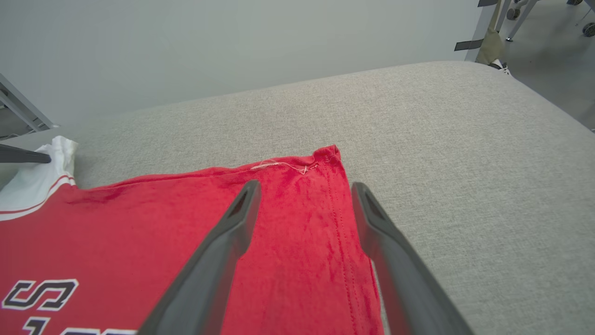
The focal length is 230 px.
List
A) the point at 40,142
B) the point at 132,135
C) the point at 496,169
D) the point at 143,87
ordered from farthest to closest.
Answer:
the point at 143,87 > the point at 40,142 > the point at 132,135 > the point at 496,169

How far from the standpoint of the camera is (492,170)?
0.636 ft

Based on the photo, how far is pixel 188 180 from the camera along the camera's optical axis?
21.9 centimetres

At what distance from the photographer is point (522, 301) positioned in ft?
0.429

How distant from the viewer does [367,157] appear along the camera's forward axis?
8.62 inches

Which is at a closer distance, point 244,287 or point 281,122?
point 244,287

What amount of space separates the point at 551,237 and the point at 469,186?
60 millimetres

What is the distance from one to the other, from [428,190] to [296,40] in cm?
45.8

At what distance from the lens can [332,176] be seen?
0.201m

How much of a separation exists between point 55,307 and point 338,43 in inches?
23.60

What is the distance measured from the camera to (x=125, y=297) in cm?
15.9

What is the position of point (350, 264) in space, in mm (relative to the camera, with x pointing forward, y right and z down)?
(154, 36, 67)

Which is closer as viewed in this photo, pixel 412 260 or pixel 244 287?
pixel 412 260

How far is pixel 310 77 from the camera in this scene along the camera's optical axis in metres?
0.576

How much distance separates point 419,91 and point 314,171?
7.59 inches

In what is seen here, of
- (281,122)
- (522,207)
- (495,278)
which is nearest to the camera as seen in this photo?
(495,278)

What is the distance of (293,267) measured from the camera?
6.23 inches

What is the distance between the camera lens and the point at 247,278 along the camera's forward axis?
157 mm

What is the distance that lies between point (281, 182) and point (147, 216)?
0.407 ft

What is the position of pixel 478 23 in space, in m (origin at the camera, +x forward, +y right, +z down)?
(0.497, 0.412, -0.323)

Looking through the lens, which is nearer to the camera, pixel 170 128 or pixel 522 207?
pixel 522 207

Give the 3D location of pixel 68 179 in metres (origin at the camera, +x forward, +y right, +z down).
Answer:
(0.232, -0.241, 0.014)

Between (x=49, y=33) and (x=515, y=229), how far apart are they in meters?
0.854
